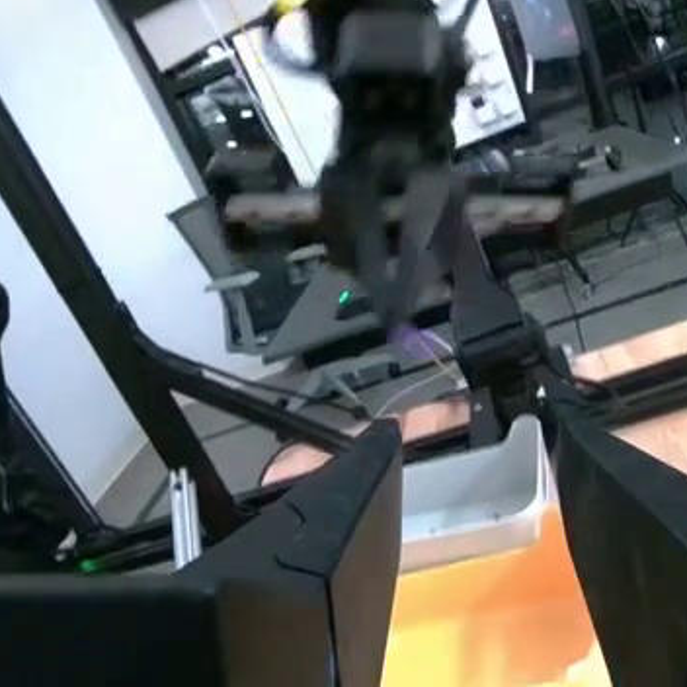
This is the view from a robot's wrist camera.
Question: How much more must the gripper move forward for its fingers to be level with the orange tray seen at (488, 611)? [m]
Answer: 0.278

